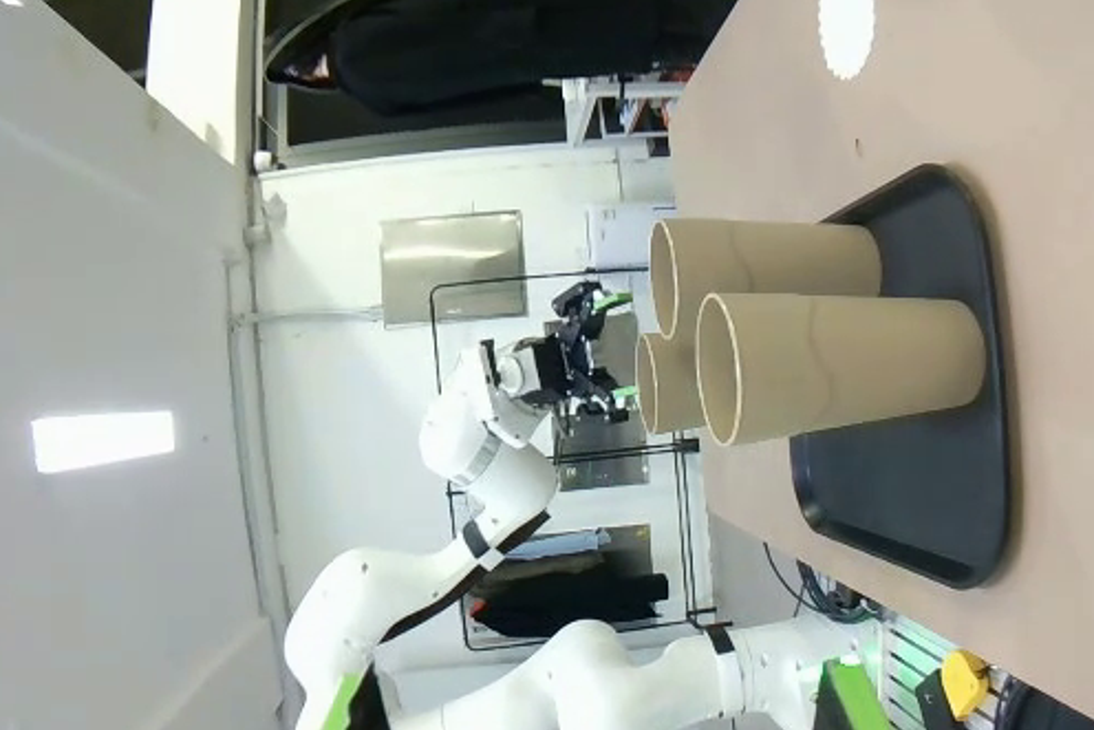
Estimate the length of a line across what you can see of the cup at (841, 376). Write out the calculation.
Real size ≈ 6.9 cm
Edge pixels: (841, 298), (841, 424)
Apparent size = 424 - 298 = 126 px
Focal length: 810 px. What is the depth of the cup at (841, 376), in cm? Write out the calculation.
Distance from the camera = focal length · real size / apparent size = 810 · 6.9 / 126 = 44.4 cm
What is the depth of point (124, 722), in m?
2.604
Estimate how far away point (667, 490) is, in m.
4.349
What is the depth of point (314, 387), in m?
4.529
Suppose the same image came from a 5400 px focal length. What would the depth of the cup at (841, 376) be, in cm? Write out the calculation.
Distance from the camera = focal length · real size / apparent size = 5400 · 6.9 / 126 = 295.7 cm
